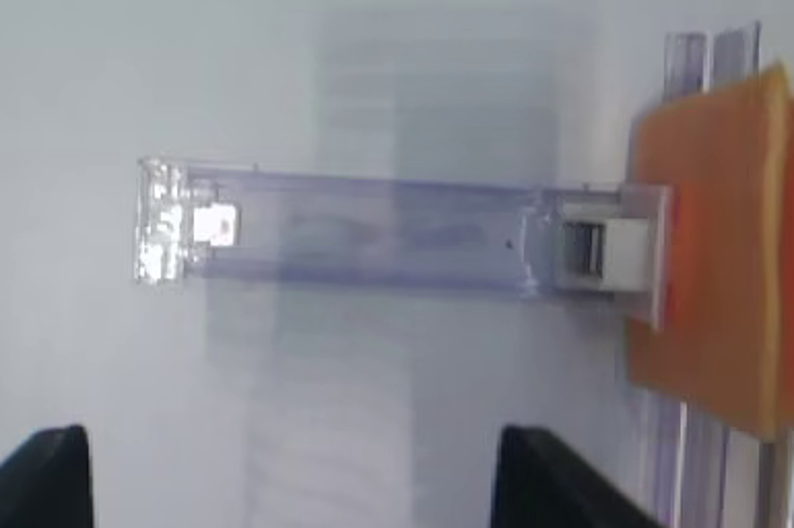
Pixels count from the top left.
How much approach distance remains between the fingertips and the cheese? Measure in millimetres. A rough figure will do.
111mm
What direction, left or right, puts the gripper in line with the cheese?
right
